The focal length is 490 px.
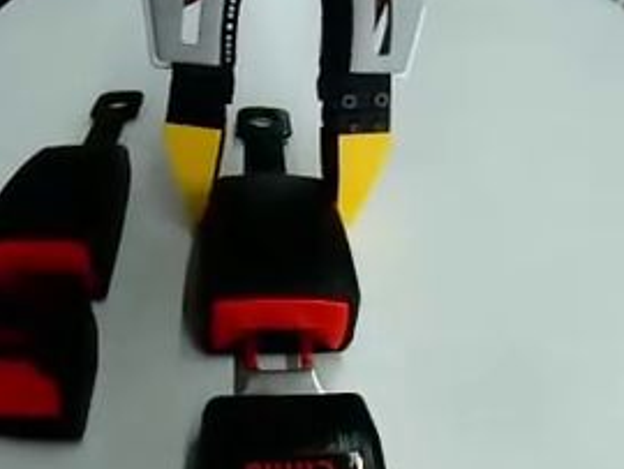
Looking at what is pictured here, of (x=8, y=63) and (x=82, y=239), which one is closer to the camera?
(x=82, y=239)

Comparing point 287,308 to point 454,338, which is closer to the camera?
point 287,308

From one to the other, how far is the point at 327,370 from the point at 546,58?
1.493 feet

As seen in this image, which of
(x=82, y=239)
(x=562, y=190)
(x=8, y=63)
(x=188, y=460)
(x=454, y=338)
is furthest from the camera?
(x=8, y=63)

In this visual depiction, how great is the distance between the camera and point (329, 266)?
0.156 m

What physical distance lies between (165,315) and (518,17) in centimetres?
61.0

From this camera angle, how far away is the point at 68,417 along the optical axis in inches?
4.76

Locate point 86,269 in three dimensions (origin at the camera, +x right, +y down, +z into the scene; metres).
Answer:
(-0.078, 0.010, 0.157)

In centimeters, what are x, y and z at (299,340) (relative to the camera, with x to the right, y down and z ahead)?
(-0.4, 3.4, 15.6)

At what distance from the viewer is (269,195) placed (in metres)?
0.182

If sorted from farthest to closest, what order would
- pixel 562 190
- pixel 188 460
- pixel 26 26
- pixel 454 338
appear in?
pixel 26 26 > pixel 562 190 > pixel 454 338 > pixel 188 460

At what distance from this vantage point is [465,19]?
1.642ft

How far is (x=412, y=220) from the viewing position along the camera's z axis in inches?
8.94

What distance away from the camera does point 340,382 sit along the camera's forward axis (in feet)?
0.524

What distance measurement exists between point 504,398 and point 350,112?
0.393ft

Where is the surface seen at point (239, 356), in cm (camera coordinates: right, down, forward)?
(-2.4, 4.0, 15.6)

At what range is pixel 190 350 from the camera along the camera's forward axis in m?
0.161

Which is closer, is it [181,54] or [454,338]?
[181,54]

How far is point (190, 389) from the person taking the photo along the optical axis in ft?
0.491

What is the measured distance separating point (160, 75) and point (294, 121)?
105 mm

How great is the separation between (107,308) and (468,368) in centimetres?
13.6

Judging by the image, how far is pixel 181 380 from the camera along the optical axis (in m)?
0.152

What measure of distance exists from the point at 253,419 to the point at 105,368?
6.0 cm
